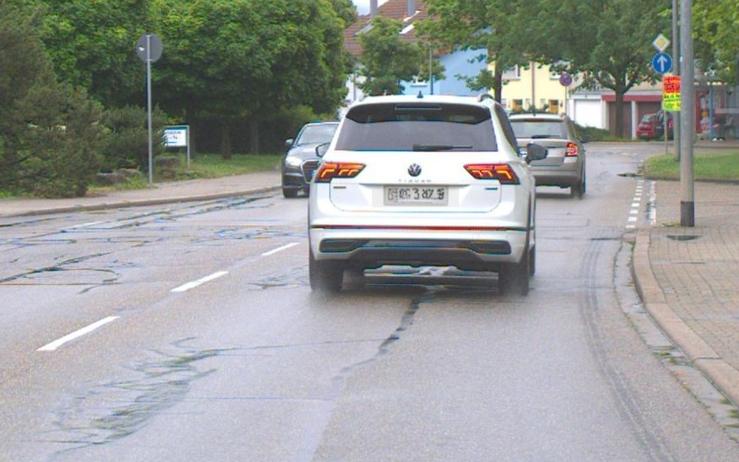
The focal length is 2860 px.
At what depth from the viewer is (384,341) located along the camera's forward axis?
749 inches

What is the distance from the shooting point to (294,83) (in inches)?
2931

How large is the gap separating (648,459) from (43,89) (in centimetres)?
3988

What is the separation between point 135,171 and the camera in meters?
55.6

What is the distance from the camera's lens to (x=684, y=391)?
15.7 m

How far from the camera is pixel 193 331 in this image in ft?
64.1

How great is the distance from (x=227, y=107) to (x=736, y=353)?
5917cm

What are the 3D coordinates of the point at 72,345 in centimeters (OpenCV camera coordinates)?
(-190, 73, 1835)

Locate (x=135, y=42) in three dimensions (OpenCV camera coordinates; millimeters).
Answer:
(-5308, -4265, 64946)

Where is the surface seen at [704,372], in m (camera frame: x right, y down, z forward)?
(1.96, 0.82, 17.01)

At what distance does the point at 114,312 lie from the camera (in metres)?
21.3

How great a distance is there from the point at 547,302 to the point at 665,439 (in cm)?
928

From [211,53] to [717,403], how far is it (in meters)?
57.4

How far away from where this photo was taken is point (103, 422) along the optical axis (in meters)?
13.9

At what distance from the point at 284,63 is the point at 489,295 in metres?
49.3

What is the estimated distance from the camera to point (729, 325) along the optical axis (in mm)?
20355

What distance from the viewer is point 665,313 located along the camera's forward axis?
21.7m

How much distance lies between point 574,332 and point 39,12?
32.9 m
